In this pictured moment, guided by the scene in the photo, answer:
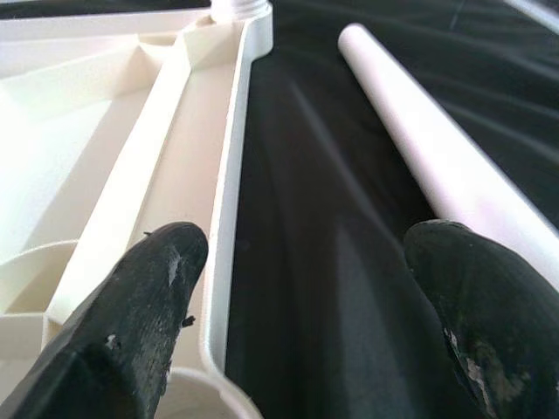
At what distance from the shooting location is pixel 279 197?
0.627 ft

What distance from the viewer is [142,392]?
64 millimetres

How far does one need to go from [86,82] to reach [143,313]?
0.813ft

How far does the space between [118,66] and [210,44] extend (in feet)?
0.248

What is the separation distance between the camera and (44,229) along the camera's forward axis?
0.178 m

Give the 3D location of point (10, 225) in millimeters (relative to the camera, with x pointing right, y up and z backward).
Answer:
(-138, -11, -180)

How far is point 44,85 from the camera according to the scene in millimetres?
244

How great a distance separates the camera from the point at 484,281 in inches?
2.72

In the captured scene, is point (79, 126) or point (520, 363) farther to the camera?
point (79, 126)

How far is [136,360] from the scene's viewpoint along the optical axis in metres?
0.061

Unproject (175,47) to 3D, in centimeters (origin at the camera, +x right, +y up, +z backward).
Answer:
(-7.6, 11.5, -25.6)

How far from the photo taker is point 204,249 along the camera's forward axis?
0.100 metres

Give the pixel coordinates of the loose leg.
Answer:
(436, 148)

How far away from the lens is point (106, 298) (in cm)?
6.3

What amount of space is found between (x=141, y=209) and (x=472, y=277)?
0.162 m

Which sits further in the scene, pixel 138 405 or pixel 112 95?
pixel 112 95

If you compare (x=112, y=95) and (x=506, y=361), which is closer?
(x=506, y=361)

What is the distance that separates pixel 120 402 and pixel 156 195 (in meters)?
0.146
